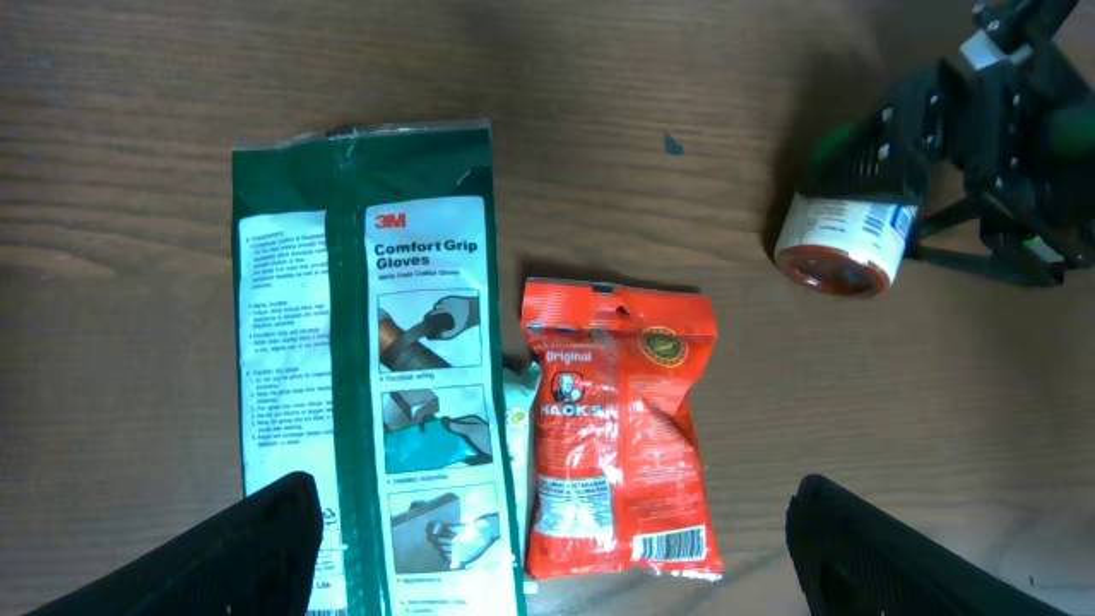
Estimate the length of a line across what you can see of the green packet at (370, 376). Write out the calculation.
Physical span ≈ 13.1 cm
Opposite edges: (240, 386), (499, 367)
Span in pixels = √((499 − 240)² + (386 − 367)²) = 260 px
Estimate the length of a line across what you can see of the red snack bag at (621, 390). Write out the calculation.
Physical span ≈ 15.3 cm
Opposite edges: (619, 286), (625, 568)
Span in pixels = √((625 − 619)² + (568 − 286)²) = 282 px
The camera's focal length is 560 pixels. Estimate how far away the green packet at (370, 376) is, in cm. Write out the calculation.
Distance from the camera = focal length × physical span ÷ span in pixels = 560 × 13.1 ÷ 260 = 28.2 cm
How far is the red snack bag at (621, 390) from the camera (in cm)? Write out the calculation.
Distance from the camera = focal length × physical span ÷ span in pixels = 560 × 15.3 ÷ 282 = 30.4 cm
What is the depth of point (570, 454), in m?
0.290
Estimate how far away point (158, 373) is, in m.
0.281
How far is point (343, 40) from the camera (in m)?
0.316
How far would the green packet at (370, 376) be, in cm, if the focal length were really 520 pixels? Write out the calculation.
Distance from the camera = focal length × physical span ÷ span in pixels = 520 × 13.1 ÷ 260 = 26.2 cm
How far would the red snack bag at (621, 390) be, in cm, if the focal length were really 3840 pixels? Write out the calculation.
Distance from the camera = focal length × physical span ÷ span in pixels = 3840 × 15.3 ÷ 282 = 208.3 cm
